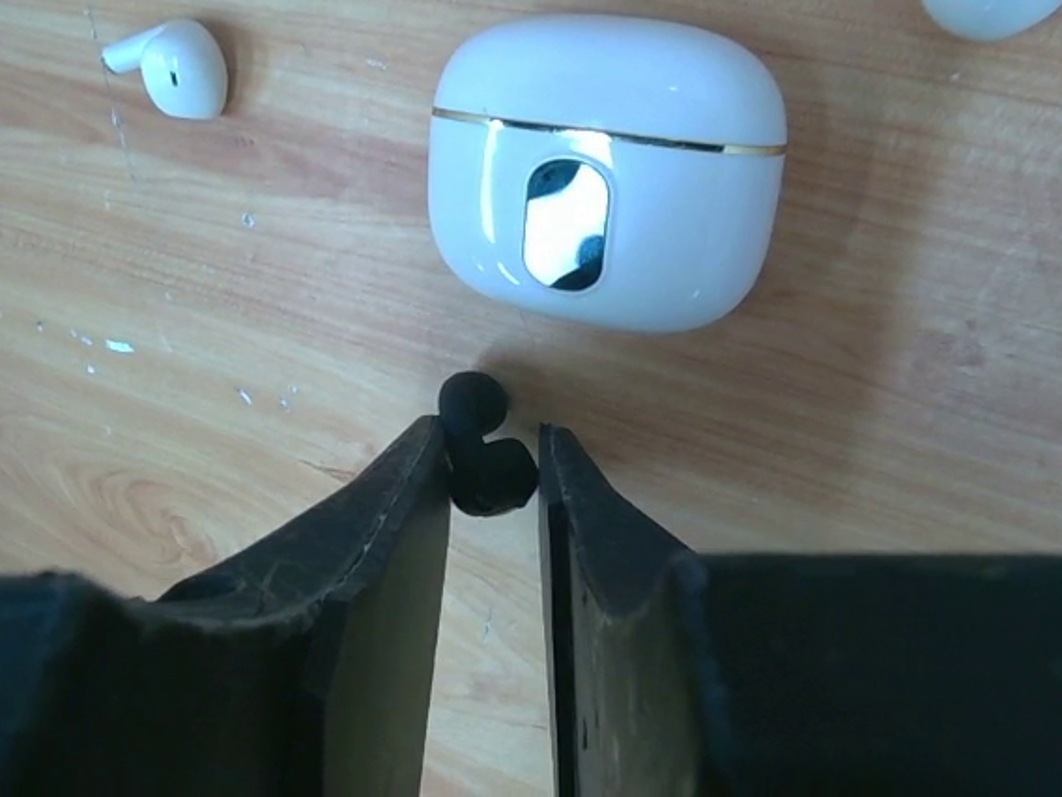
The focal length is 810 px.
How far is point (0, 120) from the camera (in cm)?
18.6
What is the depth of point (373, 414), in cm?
16.7
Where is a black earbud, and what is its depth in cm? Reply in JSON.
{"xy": [490, 468], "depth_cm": 13.9}
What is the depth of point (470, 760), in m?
0.184
